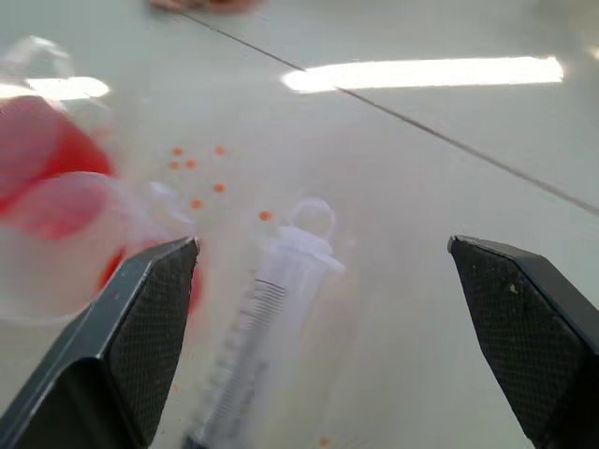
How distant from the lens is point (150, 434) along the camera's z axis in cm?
6.7

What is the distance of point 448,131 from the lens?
0.270m

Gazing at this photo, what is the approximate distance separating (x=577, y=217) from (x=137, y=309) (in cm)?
27.0

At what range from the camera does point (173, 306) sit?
8.1 cm

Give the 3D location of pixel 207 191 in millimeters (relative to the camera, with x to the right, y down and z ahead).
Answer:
(-63, -23, 266)

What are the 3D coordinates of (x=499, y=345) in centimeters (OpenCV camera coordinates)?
(4.5, 2.7, 7.9)

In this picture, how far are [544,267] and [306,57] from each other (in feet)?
0.944

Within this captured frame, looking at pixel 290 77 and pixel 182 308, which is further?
pixel 290 77

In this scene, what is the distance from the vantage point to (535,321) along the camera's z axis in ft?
0.216

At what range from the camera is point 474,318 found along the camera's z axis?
0.300ft

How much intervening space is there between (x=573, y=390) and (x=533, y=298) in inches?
0.62

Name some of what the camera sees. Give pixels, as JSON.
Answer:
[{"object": "syringe", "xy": [271, 312]}]

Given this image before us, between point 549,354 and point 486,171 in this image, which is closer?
point 549,354

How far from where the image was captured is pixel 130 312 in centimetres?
6.3

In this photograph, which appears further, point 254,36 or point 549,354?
point 254,36

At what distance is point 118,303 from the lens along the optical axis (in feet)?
0.208

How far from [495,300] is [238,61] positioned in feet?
1.002

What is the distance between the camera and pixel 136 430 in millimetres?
62
